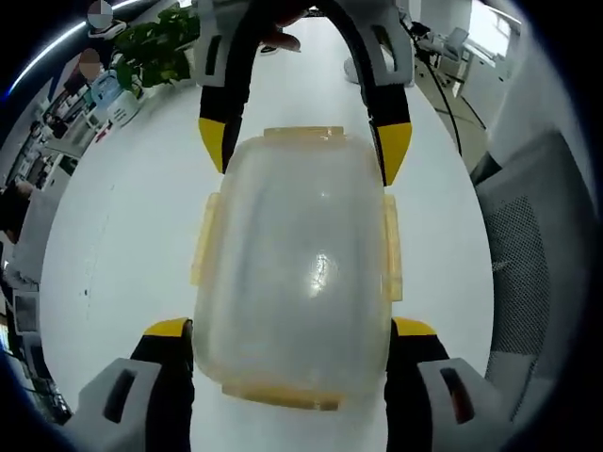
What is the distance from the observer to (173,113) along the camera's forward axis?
32.4 cm

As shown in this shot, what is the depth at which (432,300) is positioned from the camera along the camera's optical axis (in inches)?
5.77

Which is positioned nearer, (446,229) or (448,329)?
(448,329)

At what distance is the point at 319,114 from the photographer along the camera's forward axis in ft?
0.828

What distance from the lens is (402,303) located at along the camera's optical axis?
15.1cm

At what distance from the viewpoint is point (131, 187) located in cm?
25.0

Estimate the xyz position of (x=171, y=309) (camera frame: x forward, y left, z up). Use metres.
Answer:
(0.168, 0.132, -0.085)

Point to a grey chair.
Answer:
(537,263)

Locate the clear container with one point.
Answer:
[297,272]

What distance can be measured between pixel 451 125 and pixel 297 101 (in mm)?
1957

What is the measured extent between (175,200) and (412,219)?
0.277 meters

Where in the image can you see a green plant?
[154, 52]

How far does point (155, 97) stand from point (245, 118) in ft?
1.565

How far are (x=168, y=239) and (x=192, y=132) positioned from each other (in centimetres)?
19.2

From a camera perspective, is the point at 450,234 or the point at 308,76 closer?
the point at 450,234

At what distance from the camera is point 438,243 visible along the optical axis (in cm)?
16.6

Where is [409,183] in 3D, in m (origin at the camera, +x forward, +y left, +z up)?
(0.196, -0.126, 0.051)

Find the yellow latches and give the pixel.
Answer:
(392,250)

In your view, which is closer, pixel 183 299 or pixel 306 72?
pixel 183 299

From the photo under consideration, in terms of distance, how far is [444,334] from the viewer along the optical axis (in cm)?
13.1

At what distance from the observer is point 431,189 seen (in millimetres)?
190
